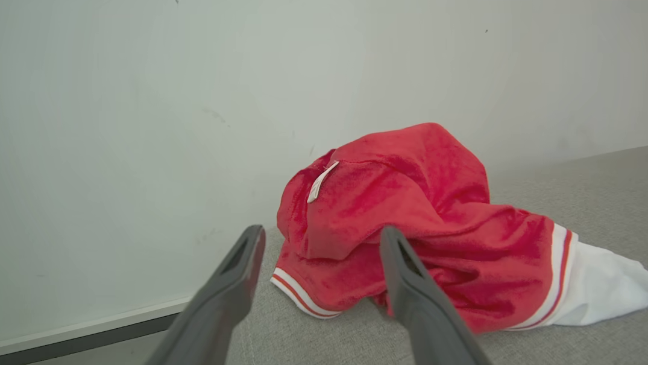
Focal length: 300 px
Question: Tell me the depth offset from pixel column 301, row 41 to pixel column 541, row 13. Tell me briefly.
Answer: My estimate is 11.9 centimeters.

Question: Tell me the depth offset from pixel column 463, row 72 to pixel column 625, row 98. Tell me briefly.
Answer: My estimate is 19.0 centimeters.

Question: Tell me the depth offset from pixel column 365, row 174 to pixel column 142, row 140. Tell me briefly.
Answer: My estimate is 28.5 centimeters.

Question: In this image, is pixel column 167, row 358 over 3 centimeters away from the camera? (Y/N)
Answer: Y

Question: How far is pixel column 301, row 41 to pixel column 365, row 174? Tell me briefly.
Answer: 38.9 centimeters or so.

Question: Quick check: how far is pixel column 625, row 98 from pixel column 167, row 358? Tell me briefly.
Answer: Close to 118.6 centimeters.

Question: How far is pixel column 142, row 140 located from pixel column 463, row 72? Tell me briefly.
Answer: Just about 60.8 centimeters.

